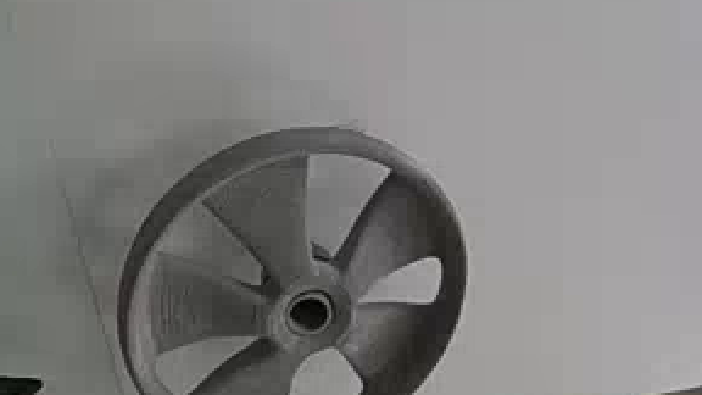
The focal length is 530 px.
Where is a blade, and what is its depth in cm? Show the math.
Position in the image: (203, 306)
Edge pixels: (152, 303), (264, 303)
Apparent size = 264 - 152 = 112 px
Actual size ~ 8.6 cm
Distance = focal length * actual size / apparent size = 530 * 8.6 / 112 = 40.7 cm
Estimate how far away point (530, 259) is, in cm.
56.4
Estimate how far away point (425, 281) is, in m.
0.555
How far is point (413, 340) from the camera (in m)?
0.482
